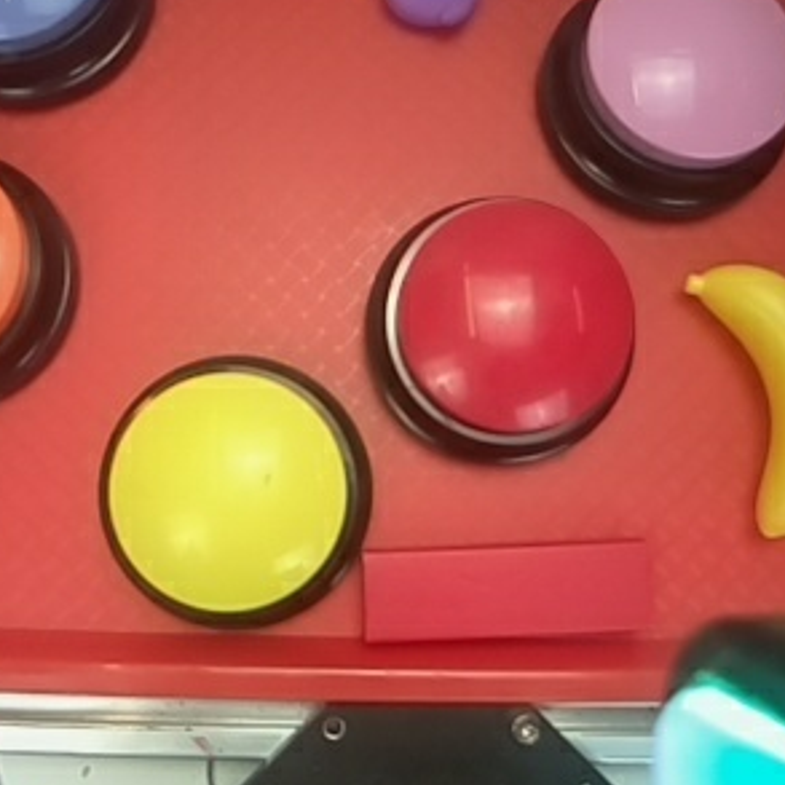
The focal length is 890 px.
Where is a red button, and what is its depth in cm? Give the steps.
Position in the image: (510, 320)
Edge pixels: (505, 199), (505, 459)
Span in the image = 459 − 199 = 260 px
True span ≈ 8.0 cm
Depth = focal length × true span / span in the image = 890 × 8.0 / 260 = 27.4 cm
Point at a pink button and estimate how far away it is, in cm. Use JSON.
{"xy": [689, 57], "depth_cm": 27.0}
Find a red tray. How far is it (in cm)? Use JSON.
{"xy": [338, 191], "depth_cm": 30.0}
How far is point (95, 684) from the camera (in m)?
0.274
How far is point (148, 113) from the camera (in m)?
0.301
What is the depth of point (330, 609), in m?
0.285
